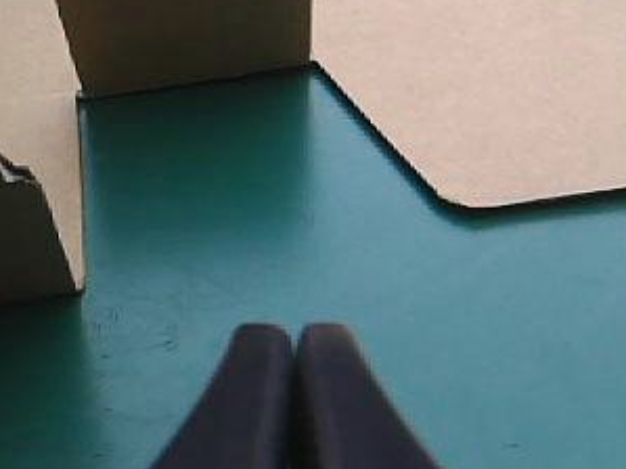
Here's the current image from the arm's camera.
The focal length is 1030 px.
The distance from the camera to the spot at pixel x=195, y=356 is 33.2 cm.
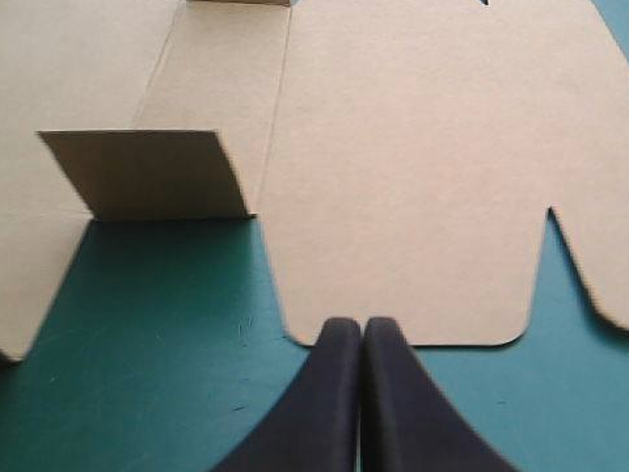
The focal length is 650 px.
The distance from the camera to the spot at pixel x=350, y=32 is 55.6 cm.
